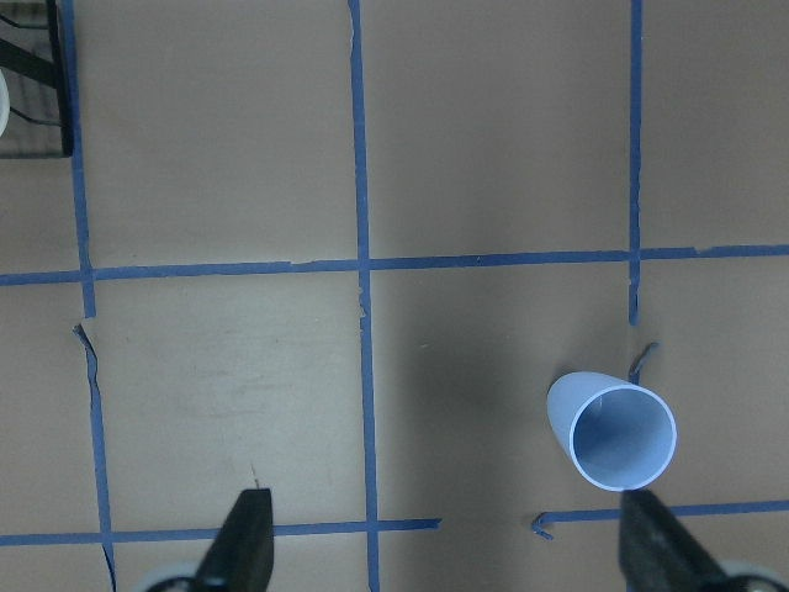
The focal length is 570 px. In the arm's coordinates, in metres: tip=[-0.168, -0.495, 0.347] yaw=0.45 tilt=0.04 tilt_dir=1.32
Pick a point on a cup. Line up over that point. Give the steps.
Cup: pixel (614, 428)
Where the gripper would land: (402, 332)
Offset right in the picture ≈ 0.182 m
Offset up in the picture ≈ -0.082 m
Picture right, in the arm's axes = (cos(yaw), sin(yaw)) = (cos(0.45), sin(0.45)) = (0.900, 0.435)
Picture up, in the arm's axes = (-sin(yaw), cos(yaw)) = (-0.435, 0.900)
Move = offset right × picture right + offset up × picture up = 0.182 × (0.900, 0.435) + (-0.082) × (-0.435, 0.900) = (0.199, 0.005) m
Target = tip + move = (-0.168, -0.495) + (0.199, 0.005) = (0.031, -0.490) m
Length of the move = √(0.199² + 0.005²) = 0.199 m
Lined up already (within 0.02 m)? 0.199 ≥ 0.02, so no
